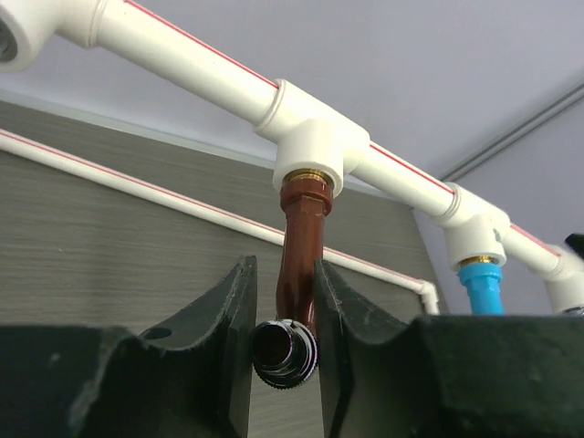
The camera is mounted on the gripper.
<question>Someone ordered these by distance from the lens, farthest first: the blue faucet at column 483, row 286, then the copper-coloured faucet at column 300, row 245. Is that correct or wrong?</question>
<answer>Correct</answer>
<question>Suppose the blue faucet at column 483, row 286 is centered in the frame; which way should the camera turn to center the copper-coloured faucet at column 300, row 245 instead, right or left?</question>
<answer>Left</answer>
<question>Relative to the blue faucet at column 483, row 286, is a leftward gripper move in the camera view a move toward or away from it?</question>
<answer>Away from</answer>
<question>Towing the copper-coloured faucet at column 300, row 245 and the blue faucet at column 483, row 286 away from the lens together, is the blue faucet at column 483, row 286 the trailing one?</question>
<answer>No</answer>
